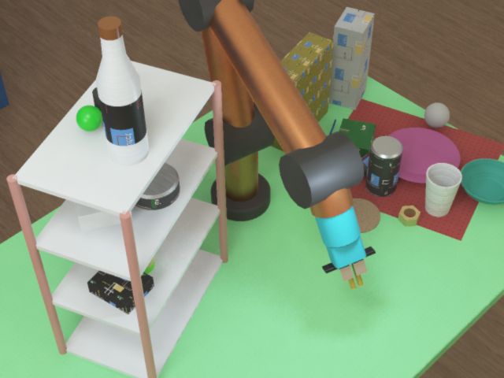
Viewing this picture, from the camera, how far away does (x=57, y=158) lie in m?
1.282

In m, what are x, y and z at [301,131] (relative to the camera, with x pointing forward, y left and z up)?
(1.408, -0.080, 0.094)

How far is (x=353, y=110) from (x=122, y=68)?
3.161 feet

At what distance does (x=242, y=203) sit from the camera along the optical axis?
178.2 cm

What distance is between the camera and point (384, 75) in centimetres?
355.4

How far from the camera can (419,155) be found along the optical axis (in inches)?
75.57

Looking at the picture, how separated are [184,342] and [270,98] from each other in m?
0.484

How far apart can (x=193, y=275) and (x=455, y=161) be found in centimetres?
63.5

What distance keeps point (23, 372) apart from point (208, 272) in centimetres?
38.9

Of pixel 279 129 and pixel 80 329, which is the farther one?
pixel 80 329

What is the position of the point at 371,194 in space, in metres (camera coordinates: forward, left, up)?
(1.845, -0.253, -0.011)

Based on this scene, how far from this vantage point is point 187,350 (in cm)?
158.0

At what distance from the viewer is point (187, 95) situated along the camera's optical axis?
4.524ft

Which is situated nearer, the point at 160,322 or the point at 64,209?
the point at 64,209

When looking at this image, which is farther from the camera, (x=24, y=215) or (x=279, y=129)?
(x=279, y=129)

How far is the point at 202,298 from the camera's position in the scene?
1.660 meters

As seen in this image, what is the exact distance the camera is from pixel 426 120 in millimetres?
1970
